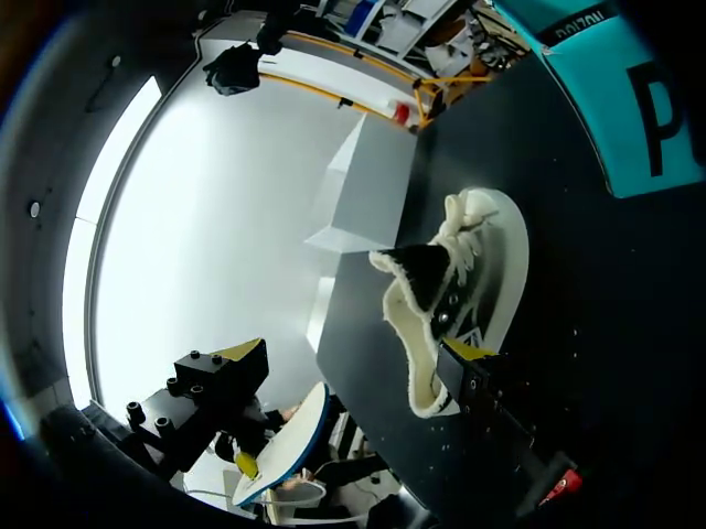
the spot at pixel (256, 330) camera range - 4.8 feet
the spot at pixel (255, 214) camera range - 4.9 feet
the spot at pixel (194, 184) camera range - 4.3 feet
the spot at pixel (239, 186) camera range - 4.7 feet
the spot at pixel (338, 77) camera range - 5.4 feet
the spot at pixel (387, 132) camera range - 1.6 feet
